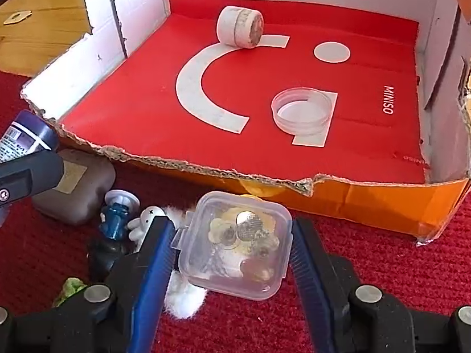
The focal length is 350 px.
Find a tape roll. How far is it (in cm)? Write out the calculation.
Position in the image: (240, 26)
Edges: (218, 22), (263, 32)
Apparent size = √((263 − 218)² + (32 − 22)²) = 46 px
Actual size ≈ 4.1 cm
Distance = focal length × actual size / apparent size = 350 × 4.1 / 46 = 31.2 cm
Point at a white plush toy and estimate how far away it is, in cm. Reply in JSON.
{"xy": [183, 301], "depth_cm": 15.1}
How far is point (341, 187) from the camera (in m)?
0.139
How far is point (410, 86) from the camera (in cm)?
25.5
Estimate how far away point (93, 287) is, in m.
0.076
